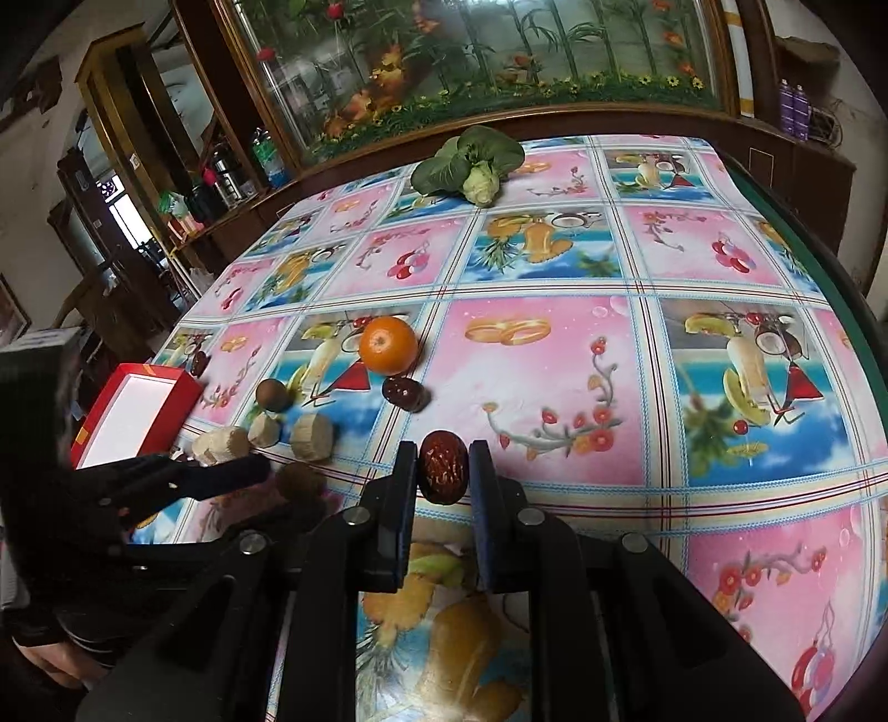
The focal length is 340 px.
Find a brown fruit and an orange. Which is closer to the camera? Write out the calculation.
Brown fruit: pixel (442, 452), depth ≈ 11.7 cm
Orange: pixel (389, 344), depth ≈ 19.6 cm
Compare the depths: 11.7 < 19.6
Answer: brown fruit
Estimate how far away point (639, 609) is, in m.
0.043
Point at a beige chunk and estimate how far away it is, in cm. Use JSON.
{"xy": [312, 430], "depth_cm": 17.4}
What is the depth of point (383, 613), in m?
0.120
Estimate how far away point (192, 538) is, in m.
0.171
